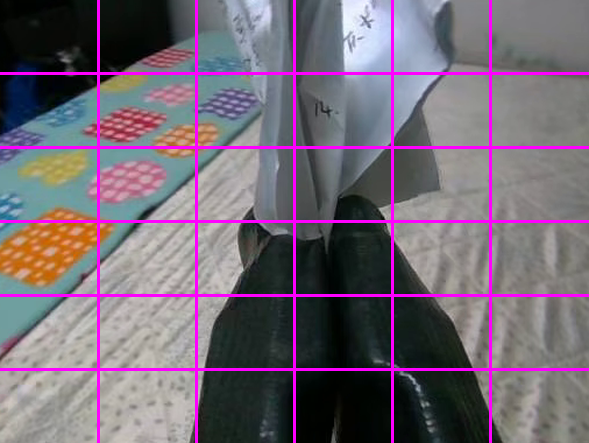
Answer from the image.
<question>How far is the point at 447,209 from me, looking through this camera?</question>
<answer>27.4 inches</answer>
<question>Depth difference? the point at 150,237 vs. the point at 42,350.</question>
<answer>5.7 inches</answer>
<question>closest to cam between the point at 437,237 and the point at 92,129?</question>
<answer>the point at 437,237</answer>
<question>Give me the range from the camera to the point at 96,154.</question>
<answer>33.2 inches</answer>
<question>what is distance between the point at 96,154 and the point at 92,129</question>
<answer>3.9 inches</answer>
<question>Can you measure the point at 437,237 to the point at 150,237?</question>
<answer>15.6 inches</answer>
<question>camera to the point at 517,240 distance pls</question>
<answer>25.2 inches</answer>
